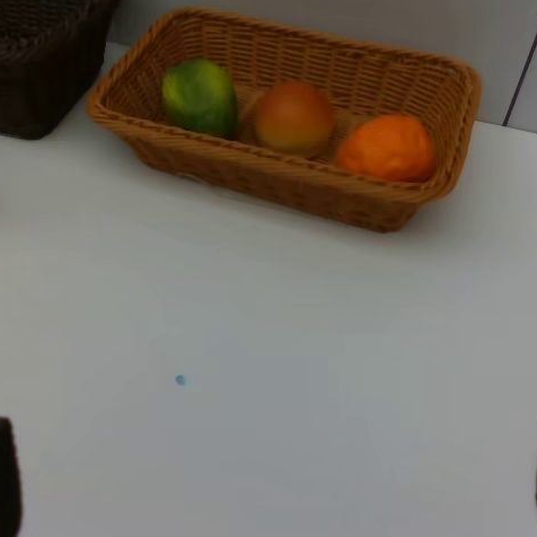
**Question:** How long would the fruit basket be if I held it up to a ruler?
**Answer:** In the real world, the longest dimension of the fruit basket is about 28.1 cm.

